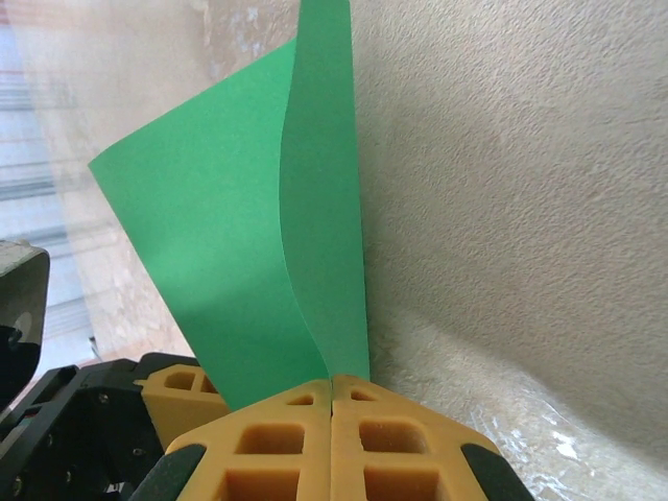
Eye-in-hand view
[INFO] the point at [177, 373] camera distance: 15 cm
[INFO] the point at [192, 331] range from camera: 12 cm
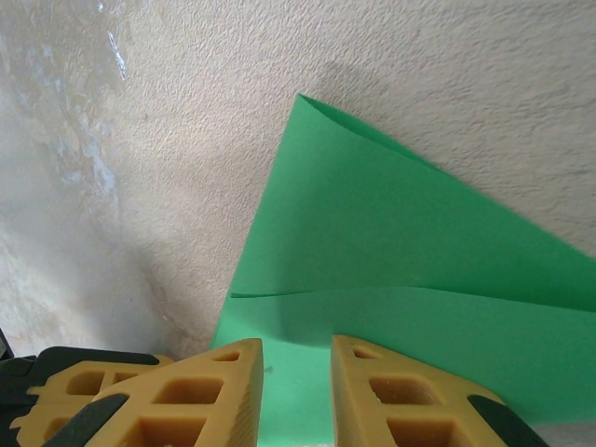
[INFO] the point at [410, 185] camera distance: 7 cm
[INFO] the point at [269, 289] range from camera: 10 cm
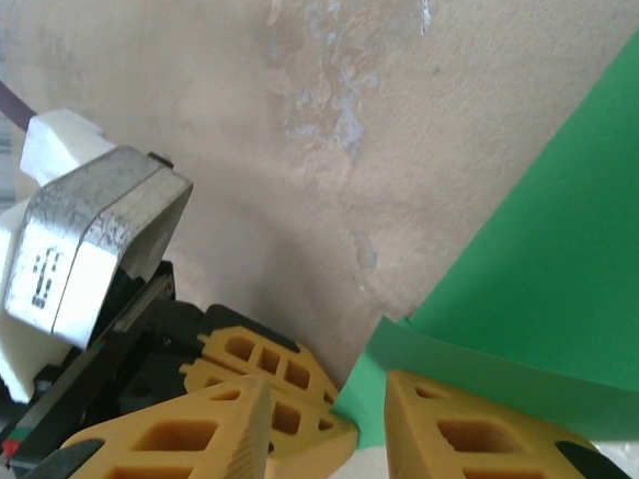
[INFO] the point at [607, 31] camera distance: 9 cm
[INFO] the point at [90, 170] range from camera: 11 cm
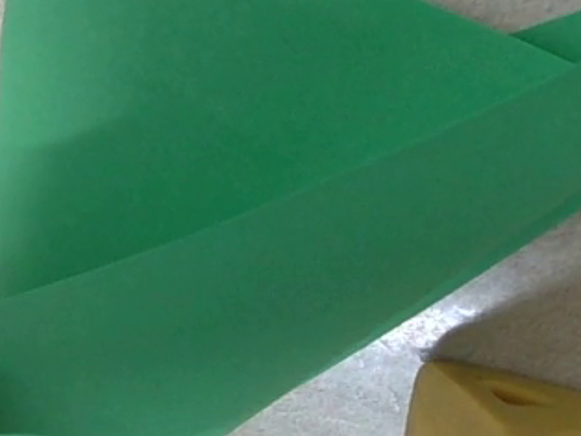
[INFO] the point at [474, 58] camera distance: 7 cm
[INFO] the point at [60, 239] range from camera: 11 cm
